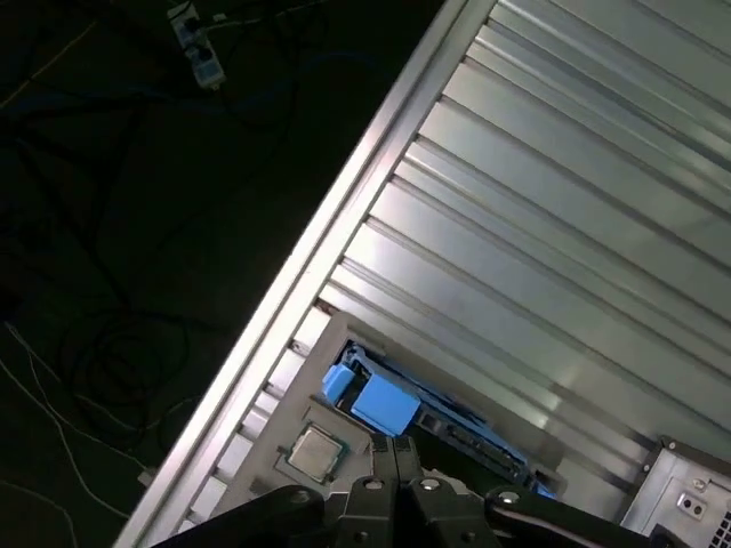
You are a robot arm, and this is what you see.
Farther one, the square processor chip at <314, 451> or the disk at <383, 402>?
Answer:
The square processor chip
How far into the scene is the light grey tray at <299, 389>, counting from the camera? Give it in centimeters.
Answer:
About 35.8 cm
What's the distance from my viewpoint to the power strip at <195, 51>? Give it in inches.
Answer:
About 47.0 in
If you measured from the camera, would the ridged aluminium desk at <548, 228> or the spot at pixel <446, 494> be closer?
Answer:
The spot at pixel <446, 494>
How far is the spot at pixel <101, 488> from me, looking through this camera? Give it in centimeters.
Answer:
About 118.8 cm
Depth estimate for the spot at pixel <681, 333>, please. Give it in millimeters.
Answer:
About 375 mm
